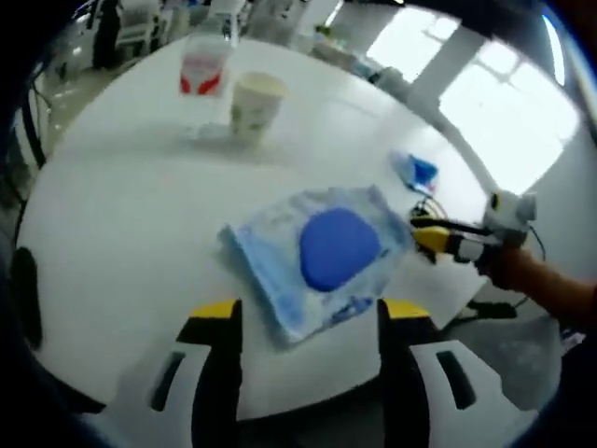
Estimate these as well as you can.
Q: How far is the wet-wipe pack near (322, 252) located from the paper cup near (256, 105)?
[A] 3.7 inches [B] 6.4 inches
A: [B] 6.4 inches
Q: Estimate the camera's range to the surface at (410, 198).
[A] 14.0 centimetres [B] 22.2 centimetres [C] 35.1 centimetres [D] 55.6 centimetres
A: [C] 35.1 centimetres
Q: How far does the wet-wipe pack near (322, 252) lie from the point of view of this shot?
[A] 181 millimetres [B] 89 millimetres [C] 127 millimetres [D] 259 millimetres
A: [A] 181 millimetres
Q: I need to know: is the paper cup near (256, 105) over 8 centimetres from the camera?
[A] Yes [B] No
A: [A] Yes
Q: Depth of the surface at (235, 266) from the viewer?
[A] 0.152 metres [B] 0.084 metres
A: [A] 0.152 metres
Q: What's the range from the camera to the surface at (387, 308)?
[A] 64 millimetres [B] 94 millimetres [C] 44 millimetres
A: [B] 94 millimetres
